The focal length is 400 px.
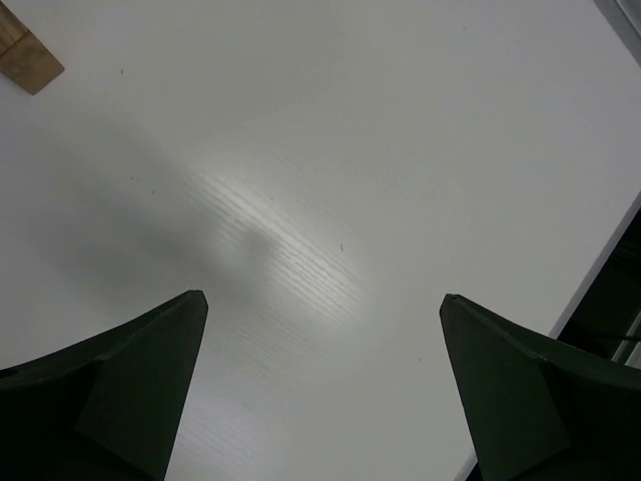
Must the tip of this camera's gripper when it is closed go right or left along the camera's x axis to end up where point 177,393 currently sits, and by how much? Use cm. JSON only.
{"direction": "left", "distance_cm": 4.4}

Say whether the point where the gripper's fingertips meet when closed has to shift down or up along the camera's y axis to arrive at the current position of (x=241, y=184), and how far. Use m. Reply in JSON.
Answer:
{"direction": "up", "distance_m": 0.071}

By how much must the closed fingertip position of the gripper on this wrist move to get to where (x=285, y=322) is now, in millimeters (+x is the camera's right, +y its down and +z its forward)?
(-33, 44, 189)

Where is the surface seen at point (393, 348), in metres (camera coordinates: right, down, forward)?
(0.061, 0.096, 0.369)

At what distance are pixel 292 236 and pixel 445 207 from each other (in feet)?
0.492

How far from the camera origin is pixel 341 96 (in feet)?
1.114

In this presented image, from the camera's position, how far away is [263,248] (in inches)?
12.94

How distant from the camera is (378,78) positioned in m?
0.348

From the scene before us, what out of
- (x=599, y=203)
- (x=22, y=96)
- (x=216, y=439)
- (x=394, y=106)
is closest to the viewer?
(x=22, y=96)

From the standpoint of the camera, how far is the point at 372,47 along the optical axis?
345mm

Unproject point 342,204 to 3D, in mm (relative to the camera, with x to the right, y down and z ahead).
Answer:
(12, -35, 346)

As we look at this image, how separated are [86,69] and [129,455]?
29.0cm

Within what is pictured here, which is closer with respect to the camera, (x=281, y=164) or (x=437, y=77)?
(x=281, y=164)

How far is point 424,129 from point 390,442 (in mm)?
297

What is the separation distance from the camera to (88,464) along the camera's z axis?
77 millimetres

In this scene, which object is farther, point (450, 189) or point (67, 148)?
point (450, 189)

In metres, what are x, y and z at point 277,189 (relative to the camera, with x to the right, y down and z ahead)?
(-0.042, -0.046, 0.329)

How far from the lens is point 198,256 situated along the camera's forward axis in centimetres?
31.4

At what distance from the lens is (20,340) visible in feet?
0.924

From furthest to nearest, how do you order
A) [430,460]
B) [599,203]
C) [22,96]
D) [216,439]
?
[599,203], [430,460], [216,439], [22,96]

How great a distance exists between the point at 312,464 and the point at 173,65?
1.167ft

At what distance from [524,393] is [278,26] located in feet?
1.072

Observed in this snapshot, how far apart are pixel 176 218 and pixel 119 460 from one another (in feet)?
0.790

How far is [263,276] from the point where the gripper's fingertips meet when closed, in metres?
0.188

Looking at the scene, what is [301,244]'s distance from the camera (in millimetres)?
338

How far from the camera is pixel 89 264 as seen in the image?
0.291 meters

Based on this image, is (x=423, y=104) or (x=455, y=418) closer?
(x=423, y=104)
